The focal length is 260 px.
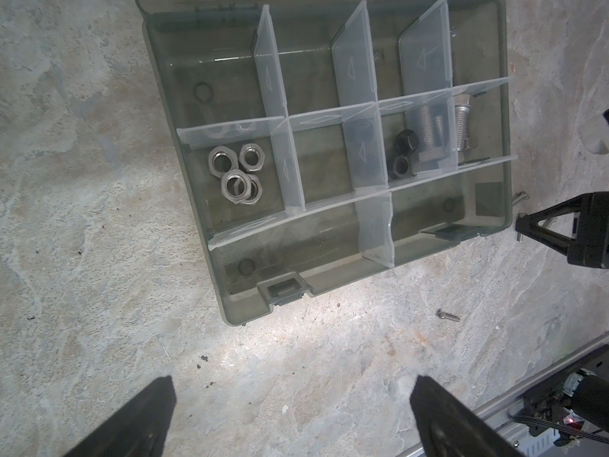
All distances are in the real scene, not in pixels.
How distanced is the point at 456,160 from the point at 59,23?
1.067ft

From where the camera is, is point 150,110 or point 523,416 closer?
point 150,110

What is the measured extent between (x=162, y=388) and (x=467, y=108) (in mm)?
322

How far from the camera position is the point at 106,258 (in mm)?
198

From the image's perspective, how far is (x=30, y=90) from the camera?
0.577 feet

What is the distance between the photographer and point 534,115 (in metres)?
0.348

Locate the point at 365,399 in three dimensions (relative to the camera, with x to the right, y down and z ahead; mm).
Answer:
(72, 190, 298)

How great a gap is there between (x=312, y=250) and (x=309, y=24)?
7.15 inches

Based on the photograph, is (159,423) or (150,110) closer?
(159,423)

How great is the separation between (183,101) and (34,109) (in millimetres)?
100

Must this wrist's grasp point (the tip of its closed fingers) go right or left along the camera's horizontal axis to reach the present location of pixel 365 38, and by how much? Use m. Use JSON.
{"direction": "right", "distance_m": 0.049}

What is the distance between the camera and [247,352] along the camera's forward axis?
0.803 feet

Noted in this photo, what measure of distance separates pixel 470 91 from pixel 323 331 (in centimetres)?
26.1

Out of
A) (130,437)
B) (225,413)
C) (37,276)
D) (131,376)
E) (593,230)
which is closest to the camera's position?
(130,437)

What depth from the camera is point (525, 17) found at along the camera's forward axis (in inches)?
12.83

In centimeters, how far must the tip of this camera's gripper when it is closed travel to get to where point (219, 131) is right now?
15.7

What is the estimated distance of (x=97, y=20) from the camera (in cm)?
18.6

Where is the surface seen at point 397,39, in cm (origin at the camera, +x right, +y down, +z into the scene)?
(9.2, -17.4, 26.6)

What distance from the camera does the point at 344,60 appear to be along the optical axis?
0.758ft

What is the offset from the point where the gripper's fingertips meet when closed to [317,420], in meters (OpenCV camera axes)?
(0.019, 0.146, 0.187)

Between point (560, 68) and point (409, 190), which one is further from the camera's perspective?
point (560, 68)

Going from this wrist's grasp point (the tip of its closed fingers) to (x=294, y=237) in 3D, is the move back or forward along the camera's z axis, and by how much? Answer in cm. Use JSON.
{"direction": "forward", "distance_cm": 16.1}

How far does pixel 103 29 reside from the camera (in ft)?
0.617

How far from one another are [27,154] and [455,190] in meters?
0.403

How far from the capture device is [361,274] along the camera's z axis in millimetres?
227

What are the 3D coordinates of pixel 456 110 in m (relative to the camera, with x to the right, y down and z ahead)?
(0.149, -0.108, 0.264)

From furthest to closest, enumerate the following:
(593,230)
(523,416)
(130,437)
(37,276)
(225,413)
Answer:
(523,416) → (593,230) → (225,413) → (37,276) → (130,437)
